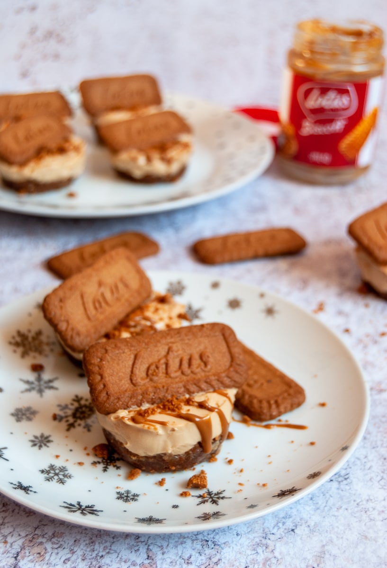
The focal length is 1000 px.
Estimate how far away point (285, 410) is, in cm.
46.6
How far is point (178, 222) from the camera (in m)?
0.664
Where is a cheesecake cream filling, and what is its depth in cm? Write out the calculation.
Position in the image: (173, 425)
Edge pixels: (110, 432), (232, 412)
Apparent size = √((232 − 110)² + (432 − 412)²) = 124 px
Real size ≈ 5.3 cm
Depth = focal length × real size ÷ apparent size = 1000 × 5.3 ÷ 124 = 42.7 cm
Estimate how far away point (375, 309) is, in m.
0.573
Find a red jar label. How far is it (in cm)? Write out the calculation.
Position in the image: (329, 121)
Edge pixels: (280, 115), (374, 125)
Apparent size = √((374 − 280)² + (125 − 115)²) = 95 px
Real size ≈ 6.4 cm
Depth = focal length × real size ÷ apparent size = 1000 × 6.4 ÷ 95 = 67.4 cm
